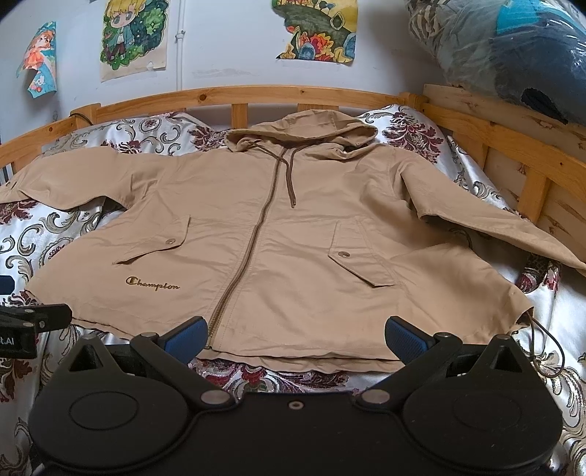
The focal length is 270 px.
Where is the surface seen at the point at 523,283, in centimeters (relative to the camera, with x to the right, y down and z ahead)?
(23.7, 3.1, 21.4)

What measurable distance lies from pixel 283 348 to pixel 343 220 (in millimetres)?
257

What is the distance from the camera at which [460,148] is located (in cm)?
51.3

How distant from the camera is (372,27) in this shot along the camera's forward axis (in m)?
0.609

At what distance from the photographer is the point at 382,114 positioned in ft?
2.030

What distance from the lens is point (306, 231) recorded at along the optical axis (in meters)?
0.403

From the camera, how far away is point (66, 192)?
0.392 m

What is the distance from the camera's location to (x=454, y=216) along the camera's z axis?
0.933 ft

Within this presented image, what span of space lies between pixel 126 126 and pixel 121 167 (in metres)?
0.187

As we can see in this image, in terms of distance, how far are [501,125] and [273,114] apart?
606 millimetres

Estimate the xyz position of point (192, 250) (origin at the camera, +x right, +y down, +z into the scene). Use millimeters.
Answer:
(-142, -5, 355)

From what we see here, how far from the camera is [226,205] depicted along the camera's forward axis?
18.41 inches

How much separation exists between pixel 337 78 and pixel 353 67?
6.5 cm

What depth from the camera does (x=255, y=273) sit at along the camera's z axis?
0.313 m

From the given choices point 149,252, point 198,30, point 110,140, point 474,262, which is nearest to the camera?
point 474,262

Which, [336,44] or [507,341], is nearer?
[507,341]

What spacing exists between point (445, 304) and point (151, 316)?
0.990 feet

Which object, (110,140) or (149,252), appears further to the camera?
(110,140)

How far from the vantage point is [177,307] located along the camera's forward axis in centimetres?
25.4

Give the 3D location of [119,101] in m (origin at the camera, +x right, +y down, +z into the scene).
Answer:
(-0.590, -0.508, 0.667)

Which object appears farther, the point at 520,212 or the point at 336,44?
the point at 336,44

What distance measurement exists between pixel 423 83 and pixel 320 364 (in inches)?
36.19

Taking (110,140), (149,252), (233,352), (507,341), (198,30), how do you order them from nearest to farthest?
1. (507,341)
2. (233,352)
3. (149,252)
4. (110,140)
5. (198,30)
